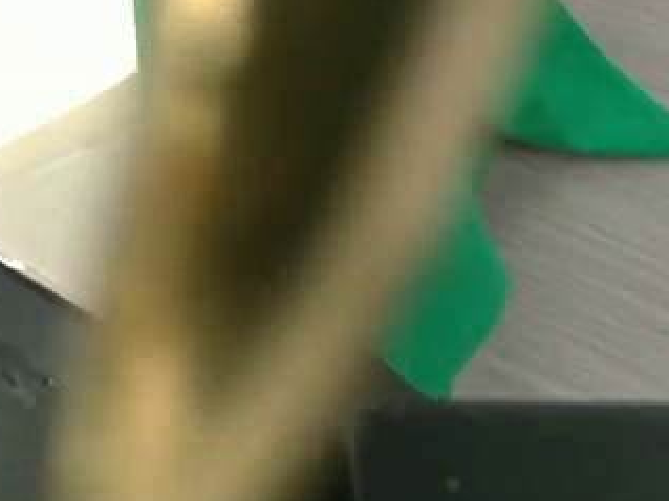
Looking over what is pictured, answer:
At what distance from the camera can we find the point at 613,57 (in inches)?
22.13

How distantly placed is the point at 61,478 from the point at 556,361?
0.49 meters

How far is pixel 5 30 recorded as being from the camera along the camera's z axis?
34.9cm

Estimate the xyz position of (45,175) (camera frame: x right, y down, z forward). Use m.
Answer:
(-0.124, -0.032, 0.342)

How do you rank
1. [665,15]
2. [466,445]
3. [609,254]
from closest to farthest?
[466,445] → [609,254] → [665,15]

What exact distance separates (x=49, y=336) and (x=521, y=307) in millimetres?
316

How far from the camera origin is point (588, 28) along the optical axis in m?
0.57

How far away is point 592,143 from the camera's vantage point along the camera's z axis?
528 mm

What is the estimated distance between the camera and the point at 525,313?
51.9 cm

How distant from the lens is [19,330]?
1.871 feet

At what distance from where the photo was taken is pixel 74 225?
0.39 metres

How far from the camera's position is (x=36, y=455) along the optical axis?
0.135 feet

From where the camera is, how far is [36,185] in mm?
347

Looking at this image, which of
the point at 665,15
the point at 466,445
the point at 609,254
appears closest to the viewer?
the point at 466,445

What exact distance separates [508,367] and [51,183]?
0.967ft

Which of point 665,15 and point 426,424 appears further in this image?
point 665,15

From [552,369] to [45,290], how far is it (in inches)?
13.59

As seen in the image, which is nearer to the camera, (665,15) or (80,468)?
(80,468)

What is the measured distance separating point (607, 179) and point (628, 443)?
530 millimetres

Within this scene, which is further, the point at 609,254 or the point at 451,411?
the point at 609,254

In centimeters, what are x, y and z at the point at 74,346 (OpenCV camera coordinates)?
(-17.8, 6.5, 56.0)

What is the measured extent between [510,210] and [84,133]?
305 mm

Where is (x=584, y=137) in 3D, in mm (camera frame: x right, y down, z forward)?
(156, -72, 523)
